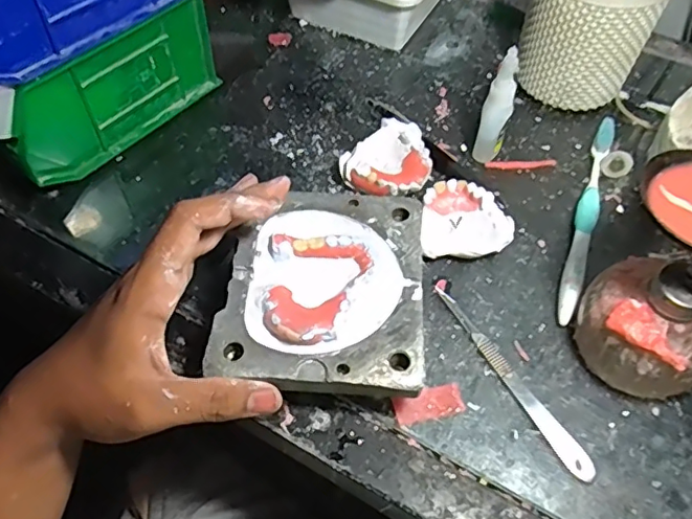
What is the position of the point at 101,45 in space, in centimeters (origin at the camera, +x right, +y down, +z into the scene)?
(-16.1, -14.0, 38.5)

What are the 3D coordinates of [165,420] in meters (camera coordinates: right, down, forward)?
(-0.089, 0.079, 0.290)

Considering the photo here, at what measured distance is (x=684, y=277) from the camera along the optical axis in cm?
30.1

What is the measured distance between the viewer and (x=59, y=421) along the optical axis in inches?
11.68

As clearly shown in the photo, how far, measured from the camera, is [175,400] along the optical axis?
290 millimetres

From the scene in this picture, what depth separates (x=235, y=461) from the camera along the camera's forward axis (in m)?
0.467

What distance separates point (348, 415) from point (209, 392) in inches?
3.31

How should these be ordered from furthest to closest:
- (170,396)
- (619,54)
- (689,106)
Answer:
1. (619,54)
2. (689,106)
3. (170,396)

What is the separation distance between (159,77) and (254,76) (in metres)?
0.087

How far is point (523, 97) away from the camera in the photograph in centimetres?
48.4

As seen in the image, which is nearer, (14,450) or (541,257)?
(14,450)

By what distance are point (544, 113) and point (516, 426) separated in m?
0.265

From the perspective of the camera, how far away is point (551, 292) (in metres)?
0.382

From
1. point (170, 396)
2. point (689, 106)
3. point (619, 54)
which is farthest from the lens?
point (619, 54)

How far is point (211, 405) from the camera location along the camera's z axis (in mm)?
295

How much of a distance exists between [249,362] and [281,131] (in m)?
0.217

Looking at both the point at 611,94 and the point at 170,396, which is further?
the point at 611,94

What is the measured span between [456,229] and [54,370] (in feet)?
0.846

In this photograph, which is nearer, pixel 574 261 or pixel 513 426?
pixel 513 426

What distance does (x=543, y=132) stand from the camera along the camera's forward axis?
0.463 metres

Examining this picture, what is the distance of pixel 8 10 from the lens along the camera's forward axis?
32.9 cm

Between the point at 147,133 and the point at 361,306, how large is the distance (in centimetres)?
24.3

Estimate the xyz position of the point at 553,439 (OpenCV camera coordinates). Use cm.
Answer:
(11.5, 10.0, 32.5)
